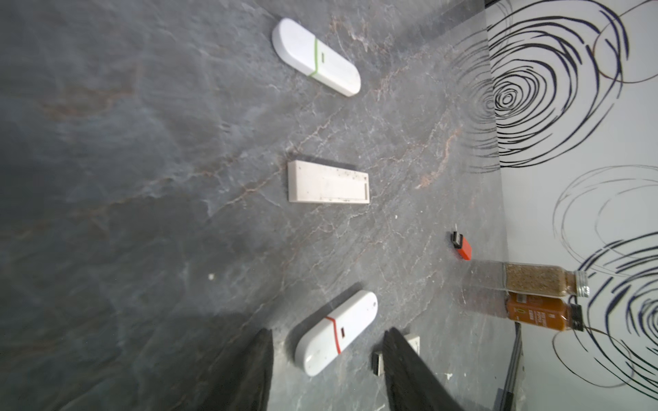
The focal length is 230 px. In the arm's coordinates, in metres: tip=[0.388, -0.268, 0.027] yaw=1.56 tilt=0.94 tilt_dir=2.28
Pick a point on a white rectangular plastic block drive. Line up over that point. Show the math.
White rectangular plastic block drive: at (327, 182)
Going straight down, the gripper lands at: (296, 324)
Offset right in the image ≈ 0.012 m
Offset up in the image ≈ 0.064 m
Image right, in the arm's axes = (cos(yaw), sin(yaw)) = (cos(1.56), sin(1.56)) = (0.011, 1.000)
Image up, in the arm's axes = (-sin(yaw), cos(yaw)) = (-1.000, 0.011)
Move = offset right · image right + offset up · image up = 0.012 · (0.011, 1.000) + 0.064 · (-1.000, 0.011) = (-0.064, 0.013) m
Target = tip + move = (0.388, -0.268) + (-0.064, 0.013) = (0.324, -0.255) m
Distance to move = √((-0.064)² + 0.013²) = 0.065 m
Lined up before moving (within 0.02 m)? 0.065 ≥ 0.02, so no
